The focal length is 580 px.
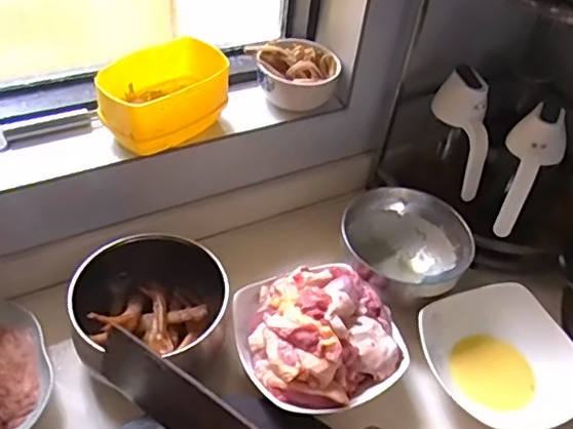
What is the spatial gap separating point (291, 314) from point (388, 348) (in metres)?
0.108

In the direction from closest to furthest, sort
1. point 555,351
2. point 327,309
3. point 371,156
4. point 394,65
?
point 327,309 < point 555,351 < point 394,65 < point 371,156

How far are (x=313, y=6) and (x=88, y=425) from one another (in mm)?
550

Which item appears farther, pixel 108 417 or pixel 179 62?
pixel 179 62

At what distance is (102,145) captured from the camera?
2.173 ft

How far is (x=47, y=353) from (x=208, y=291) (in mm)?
181

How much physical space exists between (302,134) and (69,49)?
0.310 m

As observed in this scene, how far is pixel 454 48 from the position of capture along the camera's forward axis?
29.16 inches

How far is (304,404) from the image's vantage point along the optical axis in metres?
0.564

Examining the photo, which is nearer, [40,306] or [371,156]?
[40,306]

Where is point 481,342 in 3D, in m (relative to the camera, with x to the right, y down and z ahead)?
(0.228, 0.150, 0.684)

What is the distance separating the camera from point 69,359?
1.961 feet

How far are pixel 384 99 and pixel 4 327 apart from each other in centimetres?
52.1

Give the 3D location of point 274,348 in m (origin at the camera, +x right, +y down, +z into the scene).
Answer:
(-0.012, 0.132, 0.576)

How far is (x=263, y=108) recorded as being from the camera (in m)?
0.732

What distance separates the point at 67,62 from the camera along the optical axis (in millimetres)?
717

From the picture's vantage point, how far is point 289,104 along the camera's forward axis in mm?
744

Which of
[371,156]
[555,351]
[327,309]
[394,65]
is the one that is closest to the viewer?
[327,309]

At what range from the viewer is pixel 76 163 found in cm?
64.7

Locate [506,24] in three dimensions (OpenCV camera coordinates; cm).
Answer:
(26.4, -22.9, 69.9)

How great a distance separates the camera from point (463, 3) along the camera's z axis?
0.699 meters

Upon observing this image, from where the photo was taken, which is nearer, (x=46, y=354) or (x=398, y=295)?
(x=46, y=354)

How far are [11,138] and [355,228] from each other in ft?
1.389
